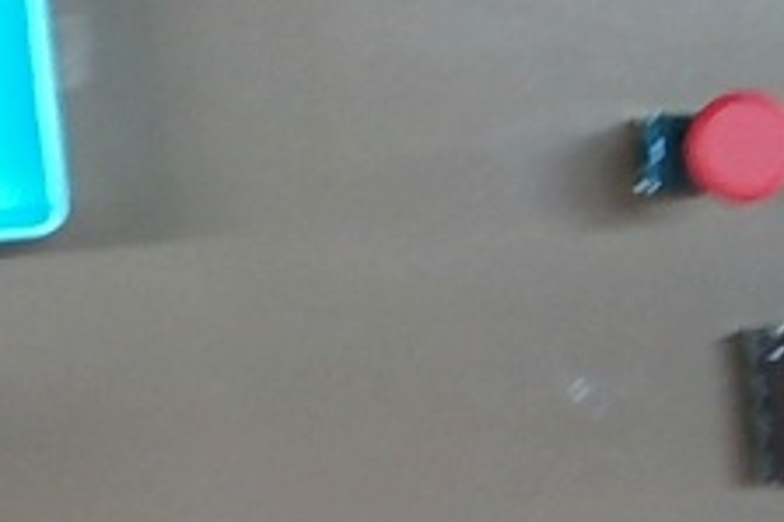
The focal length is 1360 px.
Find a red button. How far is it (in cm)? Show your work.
Position in the image: (740, 148)
Edge pixels: (743, 92), (743, 201)
Size in the image = 201 − 92 = 109 px
Physical size ≈ 3.7 cm
Distance = focal length × physical size / size in the image = 1360 × 3.7 / 109 = 46.2 cm
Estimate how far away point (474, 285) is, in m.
0.543
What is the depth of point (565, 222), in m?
0.542
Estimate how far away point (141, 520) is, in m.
0.548
